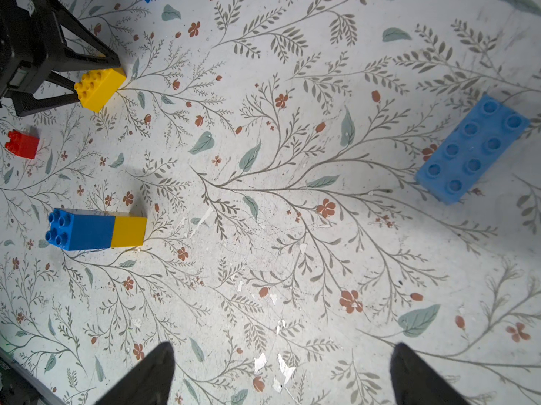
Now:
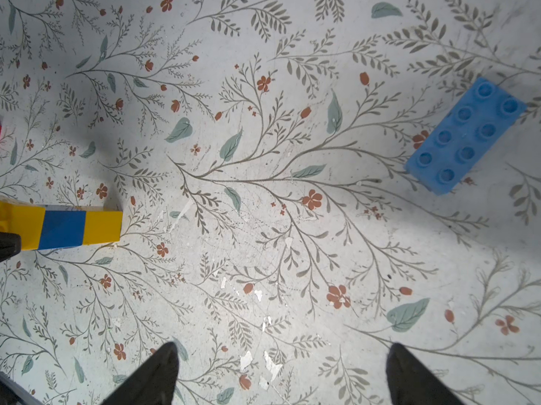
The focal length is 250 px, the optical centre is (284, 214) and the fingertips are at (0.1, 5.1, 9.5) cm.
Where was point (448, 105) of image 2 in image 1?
[455, 121]
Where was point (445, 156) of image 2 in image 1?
[453, 168]
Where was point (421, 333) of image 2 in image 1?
[432, 338]
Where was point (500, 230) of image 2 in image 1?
[508, 239]
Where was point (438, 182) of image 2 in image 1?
[446, 192]
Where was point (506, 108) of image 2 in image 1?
[509, 124]
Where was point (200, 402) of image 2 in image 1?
[215, 403]
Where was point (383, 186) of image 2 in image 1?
[394, 196]
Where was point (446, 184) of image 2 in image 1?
[455, 194]
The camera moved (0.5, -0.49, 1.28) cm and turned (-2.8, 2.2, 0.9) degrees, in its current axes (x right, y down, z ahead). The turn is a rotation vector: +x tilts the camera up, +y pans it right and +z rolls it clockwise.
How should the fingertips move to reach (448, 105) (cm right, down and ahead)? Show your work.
In image 1: (455, 121)
Lens distortion: small
Without the rotation = (455, 121) rotated by (2.8, -2.2, -0.9) degrees = (443, 107)
Parallax in x = 443 − 448 = -5 px, too small to triangulate
Depth ≈ 17.7 cm
Right of the camera ≈ 11.7 cm
Down from the camera ≈ -7.2 cm
Offset = (right, down, depth) − fingertips = (11.7, -7.2, 17.7) − (0.1, 5.1, 9.5) = (11.6, -12.3, 8.2) cm
Between the fingers? no
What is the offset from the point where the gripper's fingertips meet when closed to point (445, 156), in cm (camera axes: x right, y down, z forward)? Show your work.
In image 1: (453, 168)
Lens distortion: small
Without the rotation = (453, 168) rotated by (2.8, -2.2, -0.9) degrees = (440, 154)
Parallax in x = 440 − 445 = -5 px, too small to triangulate
Depth ≈ 16.1 cm
Right of the camera ≈ 10.4 cm
Down from the camera ≈ -3.5 cm
Offset = (right, down, depth) − fingertips = (10.4, -3.5, 16.1) − (0.1, 5.1, 9.5) = (10.3, -8.6, 6.6) cm
Between the fingers? no
